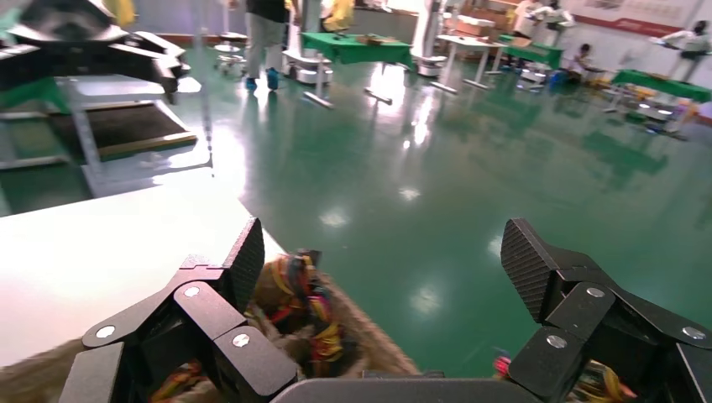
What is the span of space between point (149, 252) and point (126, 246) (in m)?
0.059

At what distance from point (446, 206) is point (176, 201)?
72.73 inches

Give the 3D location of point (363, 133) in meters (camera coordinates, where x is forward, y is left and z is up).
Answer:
(3.362, -0.050, 0.657)

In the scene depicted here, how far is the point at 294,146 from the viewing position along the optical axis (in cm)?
299.8

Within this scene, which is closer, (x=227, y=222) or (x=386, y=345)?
(x=386, y=345)

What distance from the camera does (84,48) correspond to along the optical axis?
0.307 metres

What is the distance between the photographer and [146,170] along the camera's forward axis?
65.42 inches

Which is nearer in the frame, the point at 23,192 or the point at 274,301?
the point at 274,301

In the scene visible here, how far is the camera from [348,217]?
226.8cm

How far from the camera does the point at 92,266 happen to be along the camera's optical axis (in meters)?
0.783

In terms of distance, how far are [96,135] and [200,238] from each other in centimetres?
125.7

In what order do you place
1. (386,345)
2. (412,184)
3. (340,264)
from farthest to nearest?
(412,184) > (340,264) > (386,345)

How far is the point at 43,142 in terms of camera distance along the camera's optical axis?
2435mm

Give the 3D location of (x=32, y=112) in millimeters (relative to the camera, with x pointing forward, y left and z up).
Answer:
(2729, 2453, 697)

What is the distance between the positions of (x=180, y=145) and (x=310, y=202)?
838 mm

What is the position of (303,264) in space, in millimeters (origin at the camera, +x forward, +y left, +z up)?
(450, 67, -73)

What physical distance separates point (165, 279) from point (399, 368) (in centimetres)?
59.9

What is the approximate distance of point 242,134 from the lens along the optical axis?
3.083 meters

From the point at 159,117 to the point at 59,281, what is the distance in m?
1.485

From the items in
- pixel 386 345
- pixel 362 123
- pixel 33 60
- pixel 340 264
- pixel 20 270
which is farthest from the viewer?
pixel 362 123

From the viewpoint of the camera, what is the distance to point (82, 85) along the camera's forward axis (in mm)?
1448

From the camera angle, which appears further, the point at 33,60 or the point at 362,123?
the point at 362,123

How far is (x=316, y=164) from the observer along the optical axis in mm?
2807
